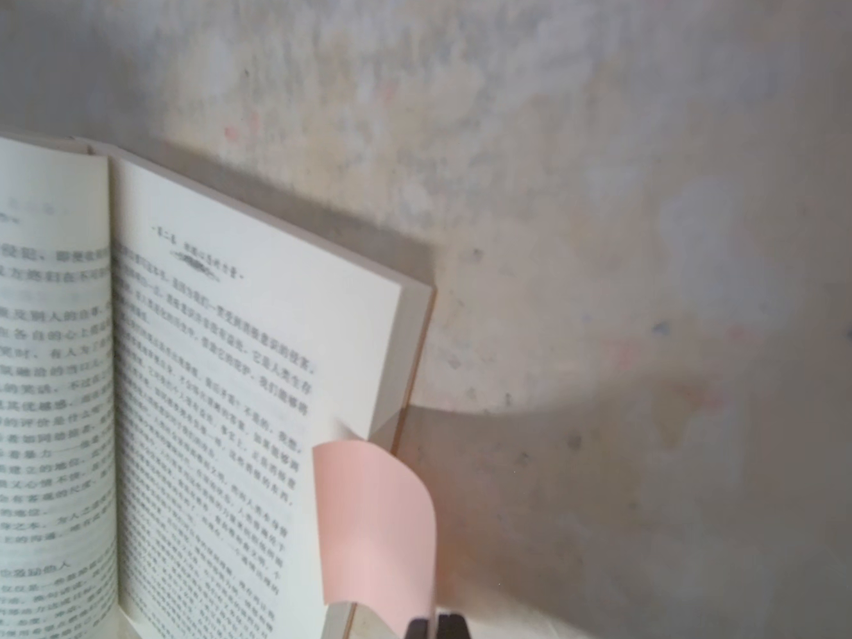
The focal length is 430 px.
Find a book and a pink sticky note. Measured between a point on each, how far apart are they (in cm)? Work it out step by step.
Book: at (108, 348), depth: about 15.7 cm
Pink sticky note: at (373, 500), depth: about 10.7 cm
Gap across the image: about 11.0 cm
Depth gap = 15.7 - 10.7 = 5.0 cm
Distance = sqrt(gap across the image^2 + depth gap^2) = sqrt(11.0^2 + 5.0^2) = 12.1 cm
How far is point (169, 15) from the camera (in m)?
0.127
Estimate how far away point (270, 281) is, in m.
0.112
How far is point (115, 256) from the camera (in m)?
0.148
